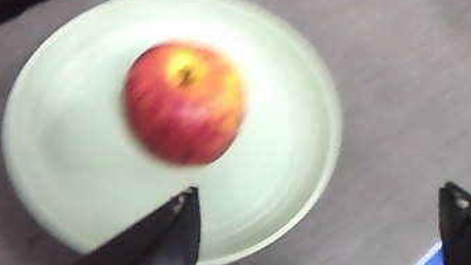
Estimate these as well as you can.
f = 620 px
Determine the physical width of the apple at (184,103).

Roughly 71mm

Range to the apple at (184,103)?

Roughly 349mm

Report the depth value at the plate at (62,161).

Roughly 381mm

